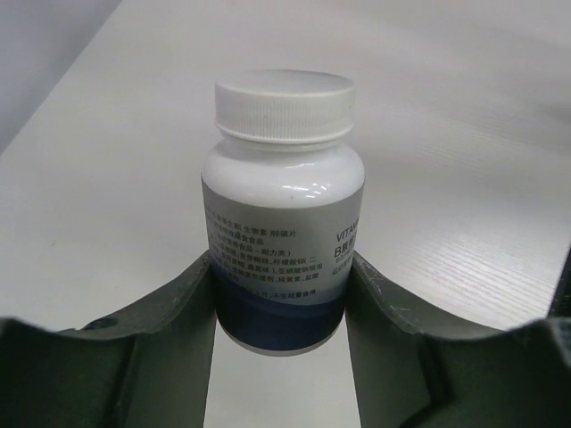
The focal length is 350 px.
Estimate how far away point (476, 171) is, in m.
0.373
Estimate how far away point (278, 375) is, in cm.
34.1
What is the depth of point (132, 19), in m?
0.544
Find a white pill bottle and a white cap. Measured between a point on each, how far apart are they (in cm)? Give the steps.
White pill bottle: at (284, 178), depth: about 8.9 cm
White cap: at (266, 106), depth: about 8.2 cm
Offset in the image plane: about 1.7 cm
Depth offset = 8.9 - 8.2 = 0.7 cm
Distance = sqrt(offset in the image plane^2 + depth offset^2) = sqrt(1.7^2 + 0.7^2) = 1.8 cm
